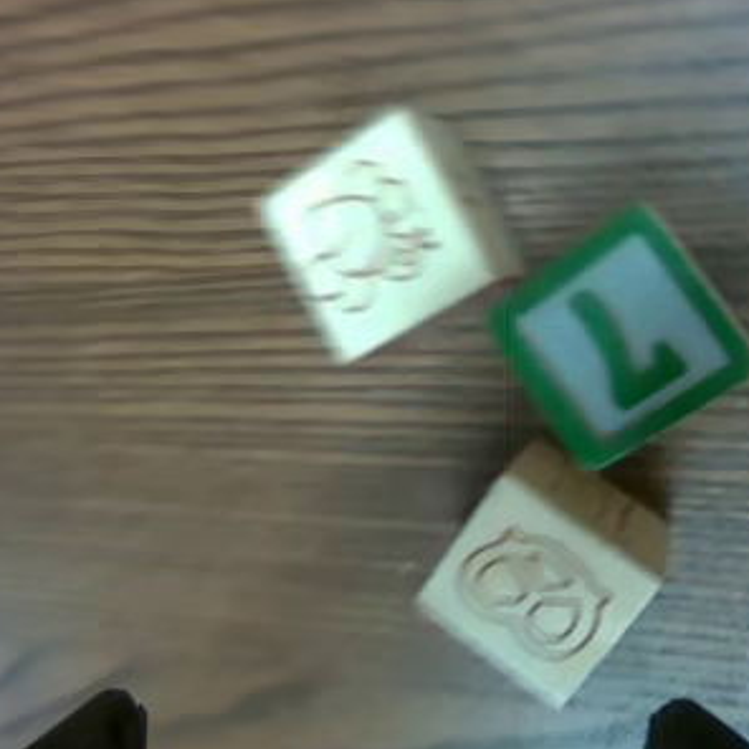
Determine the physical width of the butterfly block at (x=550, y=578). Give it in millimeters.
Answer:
Around 30 mm.
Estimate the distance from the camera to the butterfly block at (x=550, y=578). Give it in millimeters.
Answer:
Around 130 mm.
